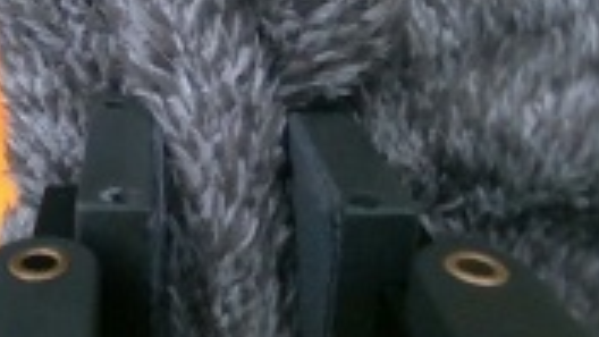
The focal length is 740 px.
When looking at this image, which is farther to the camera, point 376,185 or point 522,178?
point 522,178

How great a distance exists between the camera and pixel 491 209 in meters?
0.103

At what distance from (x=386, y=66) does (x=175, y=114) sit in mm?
28

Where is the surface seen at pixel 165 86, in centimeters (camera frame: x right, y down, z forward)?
(-1.6, -1.0, 8.7)

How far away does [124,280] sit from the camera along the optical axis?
75 millimetres

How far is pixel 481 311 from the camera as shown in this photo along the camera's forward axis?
0.070 metres

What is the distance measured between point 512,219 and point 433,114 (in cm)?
1.7

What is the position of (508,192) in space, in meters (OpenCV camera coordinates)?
(0.026, 0.003, 0.102)

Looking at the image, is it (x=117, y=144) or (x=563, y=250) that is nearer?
(x=117, y=144)

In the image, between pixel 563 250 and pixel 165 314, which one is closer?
pixel 165 314

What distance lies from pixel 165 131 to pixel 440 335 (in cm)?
3.8

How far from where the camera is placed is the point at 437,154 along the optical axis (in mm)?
101

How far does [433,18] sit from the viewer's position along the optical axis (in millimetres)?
99

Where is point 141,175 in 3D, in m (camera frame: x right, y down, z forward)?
(-0.017, 0.001, 0.077)

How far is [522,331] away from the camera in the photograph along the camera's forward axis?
0.223ft

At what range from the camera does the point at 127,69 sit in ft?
0.291

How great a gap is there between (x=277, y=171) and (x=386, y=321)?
0.070 ft

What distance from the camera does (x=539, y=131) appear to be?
0.101 metres

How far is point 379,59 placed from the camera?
96 millimetres
